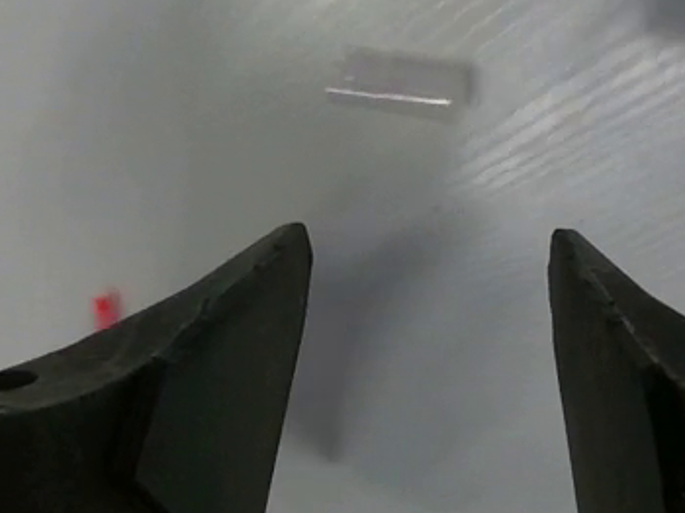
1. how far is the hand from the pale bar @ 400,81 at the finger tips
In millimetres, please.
79
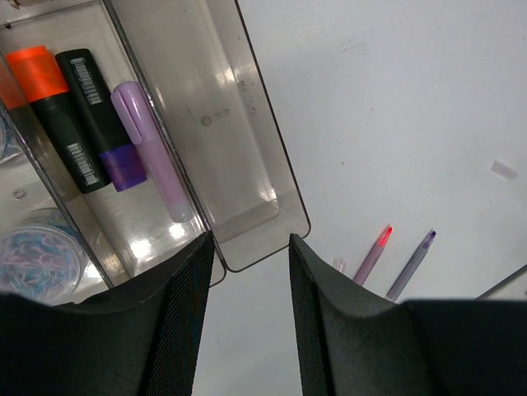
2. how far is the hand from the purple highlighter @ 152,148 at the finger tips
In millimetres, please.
141
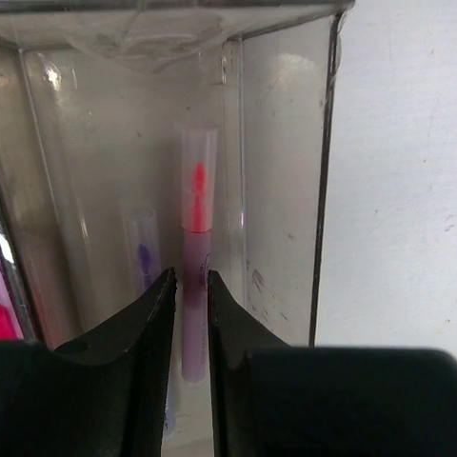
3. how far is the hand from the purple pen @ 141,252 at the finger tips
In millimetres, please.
22
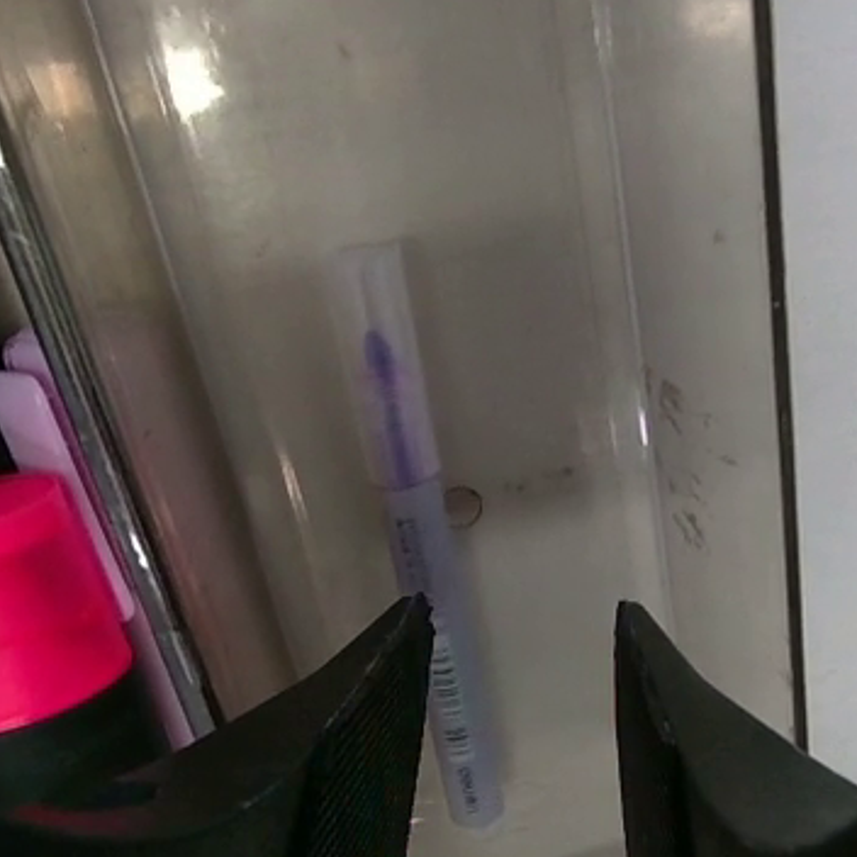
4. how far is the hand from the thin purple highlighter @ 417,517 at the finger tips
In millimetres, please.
32
